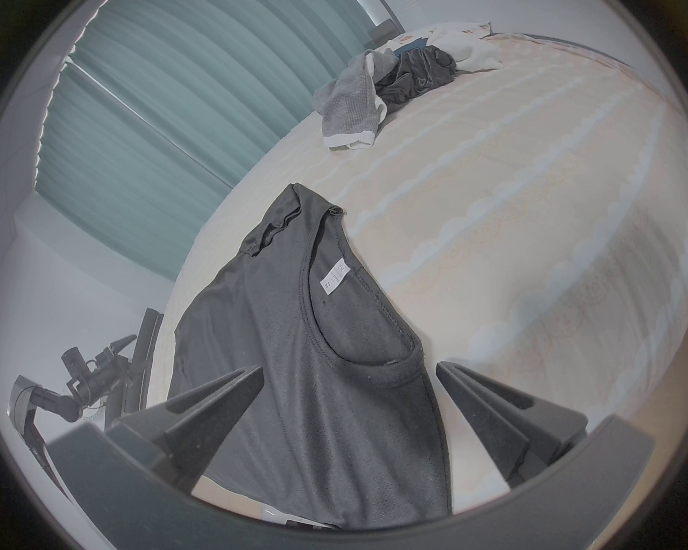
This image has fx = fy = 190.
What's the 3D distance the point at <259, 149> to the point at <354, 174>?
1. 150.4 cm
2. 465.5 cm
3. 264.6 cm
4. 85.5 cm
1.
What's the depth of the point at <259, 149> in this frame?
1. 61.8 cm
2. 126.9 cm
2.
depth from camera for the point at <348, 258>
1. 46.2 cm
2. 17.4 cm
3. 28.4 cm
2.
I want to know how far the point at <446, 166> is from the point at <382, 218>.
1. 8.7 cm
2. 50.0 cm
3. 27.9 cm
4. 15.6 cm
1.
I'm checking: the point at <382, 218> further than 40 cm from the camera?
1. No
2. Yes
1.
